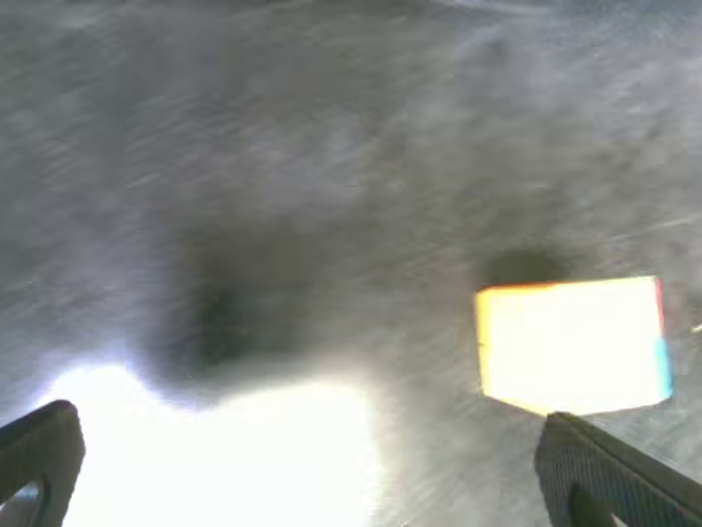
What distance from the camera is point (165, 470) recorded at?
19.5 centimetres

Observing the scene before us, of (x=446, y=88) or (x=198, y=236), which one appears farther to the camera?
(x=446, y=88)

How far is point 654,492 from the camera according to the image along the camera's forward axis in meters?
0.069

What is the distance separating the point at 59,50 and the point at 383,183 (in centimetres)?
15.8

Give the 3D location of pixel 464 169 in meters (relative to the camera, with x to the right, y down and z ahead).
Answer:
(0.057, -0.048, 0.249)

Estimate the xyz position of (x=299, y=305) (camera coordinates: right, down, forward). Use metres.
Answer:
(-0.024, 0.019, 0.218)

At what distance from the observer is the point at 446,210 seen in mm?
244

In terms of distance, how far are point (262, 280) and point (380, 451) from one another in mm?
96

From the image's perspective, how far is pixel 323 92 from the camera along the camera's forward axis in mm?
232

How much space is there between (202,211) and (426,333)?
119 millimetres

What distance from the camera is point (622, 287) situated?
0.198 meters

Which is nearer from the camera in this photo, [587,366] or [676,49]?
[587,366]

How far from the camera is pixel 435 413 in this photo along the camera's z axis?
23.1 centimetres

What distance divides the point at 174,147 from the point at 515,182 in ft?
0.559

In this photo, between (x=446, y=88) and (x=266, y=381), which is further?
(x=446, y=88)

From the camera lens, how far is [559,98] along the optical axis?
268mm

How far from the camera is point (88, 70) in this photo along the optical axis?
0.202 m

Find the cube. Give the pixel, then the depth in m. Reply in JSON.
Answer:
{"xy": [572, 344], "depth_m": 0.195}
